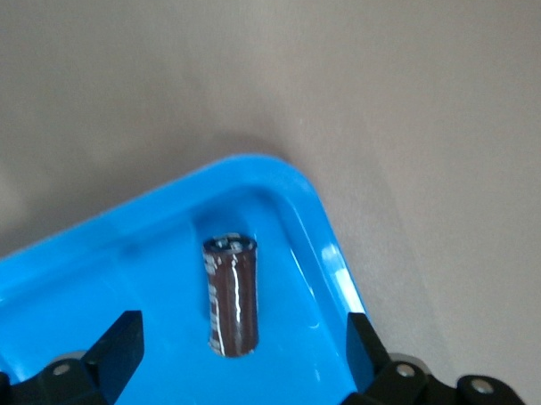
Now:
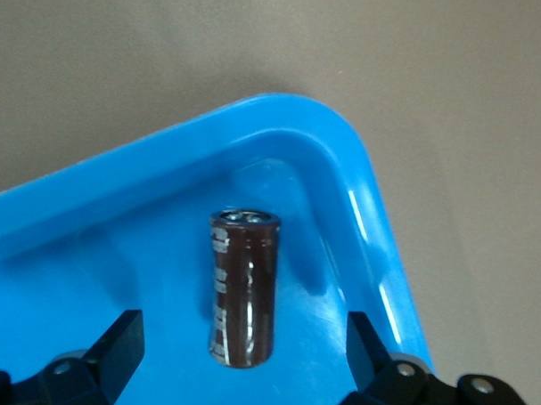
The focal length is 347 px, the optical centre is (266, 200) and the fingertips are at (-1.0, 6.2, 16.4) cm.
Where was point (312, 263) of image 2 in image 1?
[286, 272]
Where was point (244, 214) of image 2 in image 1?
[229, 241]
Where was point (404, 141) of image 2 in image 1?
[358, 171]
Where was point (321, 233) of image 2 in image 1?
[291, 247]
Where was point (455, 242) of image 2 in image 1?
[407, 250]
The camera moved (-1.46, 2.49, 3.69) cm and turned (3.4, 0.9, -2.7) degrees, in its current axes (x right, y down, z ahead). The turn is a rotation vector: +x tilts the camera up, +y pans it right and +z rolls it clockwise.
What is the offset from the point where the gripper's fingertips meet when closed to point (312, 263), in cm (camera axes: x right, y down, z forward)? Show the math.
Match in image 1: (286, 272)
Lens distortion: small
Corrected for the turn = (286, 272) rotated by (-3.4, -0.9, 2.7) degrees = (277, 294)
Parallax in x = 277 - 312 = -35 px
Pixels from centre = 277 - 266 = 11 px
Depth = (focal length · move right - pixels from centre · move ahead) / parallax = (347 · (-1.46) - 11 · 3.69) / (-35) = (-506.62 - 40.59) / (-35) = -547.21 / (-35) = 15.6 cm
Right of the camera = (x - centre x) · depth / focal length = (312 - 266) · 15.6 / 347 = 2.1 cm
Down from the camera = (y - centre y) · depth / focal length = (263 - 200) · 15.6 / 347 = 2.8 cm
From the fingertips = (right, down, depth) - fingertips = (2.1, 2.8, 15.6) - (-1.0, 6.2, 16.4) = (3.1, -3.4, -0.8) cm
Would closing now pinch that exact spot? no
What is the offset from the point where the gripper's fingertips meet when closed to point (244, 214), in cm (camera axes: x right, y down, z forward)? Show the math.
Match in image 1: (229, 241)
Lens distortion: small
Corrected for the turn = (229, 241) rotated by (-3.4, -0.9, 2.7) degrees = (221, 260)
Parallax in y = 260 - 214 = 46 px
Pixels from centre = 260 - 200 = 60 px
Depth = (focal length · move down - pixels from centre · move ahead) / parallax = (347 · 2.49 - 60 · 3.69) / 46 = (864.03 - 221.4) / 46 = 642.63 / 46 = 14.0 cm
Right of the camera = (x - centre x) · depth / focal length = (244 - 266) · 14.0 / 347 = -0.9 cm
Down from the camera = (y - centre y) · depth / focal length = (214 - 200) · 14.0 / 347 = 0.6 cm
From the fingertips = (right, down, depth) - fingertips = (-0.9, 0.6, 14.0) - (-1.0, 6.2, 16.4) = (0.1, -5.6, -2.4) cm
Would closing now pinch that exact spot? no
